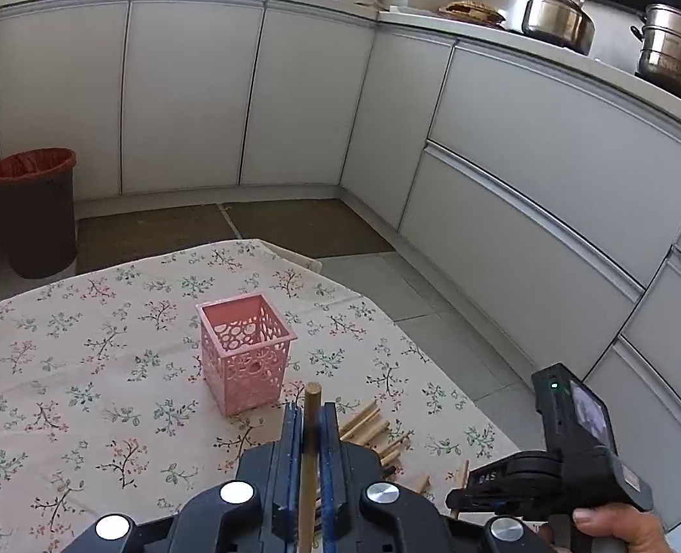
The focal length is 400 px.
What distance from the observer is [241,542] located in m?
0.058

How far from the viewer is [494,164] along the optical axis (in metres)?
0.918

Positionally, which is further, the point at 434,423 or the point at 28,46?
the point at 28,46

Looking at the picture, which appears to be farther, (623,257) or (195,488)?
(623,257)

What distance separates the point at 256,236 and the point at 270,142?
1.103ft

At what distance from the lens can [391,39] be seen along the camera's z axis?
3.751 feet

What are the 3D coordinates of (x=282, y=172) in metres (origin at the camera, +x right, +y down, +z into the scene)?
(-0.204, -0.376, 1.389)

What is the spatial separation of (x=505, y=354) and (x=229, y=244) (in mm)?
761

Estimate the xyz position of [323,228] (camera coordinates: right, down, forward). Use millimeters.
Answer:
(-57, -165, 1367)

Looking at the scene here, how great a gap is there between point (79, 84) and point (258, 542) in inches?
48.00

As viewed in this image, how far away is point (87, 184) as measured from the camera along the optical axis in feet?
3.402

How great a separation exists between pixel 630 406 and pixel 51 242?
1.415 metres

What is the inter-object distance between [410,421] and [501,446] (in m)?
0.126

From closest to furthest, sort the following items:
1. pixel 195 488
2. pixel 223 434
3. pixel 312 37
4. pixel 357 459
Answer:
pixel 357 459 < pixel 195 488 < pixel 223 434 < pixel 312 37

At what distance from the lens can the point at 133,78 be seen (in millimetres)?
927

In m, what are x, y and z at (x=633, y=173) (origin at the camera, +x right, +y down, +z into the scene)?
(0.575, -0.218, 0.606)

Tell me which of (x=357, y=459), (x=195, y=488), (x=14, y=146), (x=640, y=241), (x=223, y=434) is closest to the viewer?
(x=357, y=459)

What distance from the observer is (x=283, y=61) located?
1.130 m

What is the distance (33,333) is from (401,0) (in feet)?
5.781

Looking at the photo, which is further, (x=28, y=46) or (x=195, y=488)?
(x=28, y=46)

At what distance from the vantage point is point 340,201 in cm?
157.9

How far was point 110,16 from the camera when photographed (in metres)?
0.779

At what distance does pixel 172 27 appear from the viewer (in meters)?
0.895
